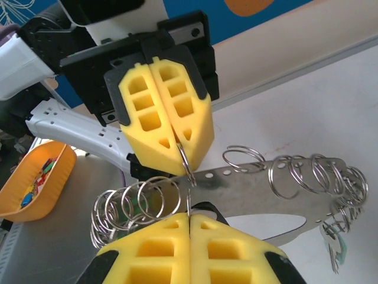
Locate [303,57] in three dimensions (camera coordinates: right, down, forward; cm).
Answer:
(34.6, -25.3, 68.7)

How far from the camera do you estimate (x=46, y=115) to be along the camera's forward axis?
391 mm

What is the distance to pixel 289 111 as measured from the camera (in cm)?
53.7

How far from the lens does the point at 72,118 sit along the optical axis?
400mm

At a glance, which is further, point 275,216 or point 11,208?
point 11,208

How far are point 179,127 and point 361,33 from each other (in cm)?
80.8

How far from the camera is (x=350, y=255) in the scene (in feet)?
1.04

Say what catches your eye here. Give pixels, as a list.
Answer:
- keyring [272,180]
- green-tagged key [336,251]

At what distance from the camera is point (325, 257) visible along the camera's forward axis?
324 millimetres

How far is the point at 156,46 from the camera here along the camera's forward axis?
0.14 m

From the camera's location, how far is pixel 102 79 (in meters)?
0.15

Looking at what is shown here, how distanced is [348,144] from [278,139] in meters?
0.12

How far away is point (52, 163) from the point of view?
712 mm

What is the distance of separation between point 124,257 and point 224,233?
31mm

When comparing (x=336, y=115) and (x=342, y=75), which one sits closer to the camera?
(x=336, y=115)

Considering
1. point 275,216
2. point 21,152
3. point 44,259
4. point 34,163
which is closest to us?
point 275,216

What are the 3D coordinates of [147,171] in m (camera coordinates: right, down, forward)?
(-0.067, 0.049, 0.386)

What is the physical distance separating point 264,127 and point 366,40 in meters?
0.44
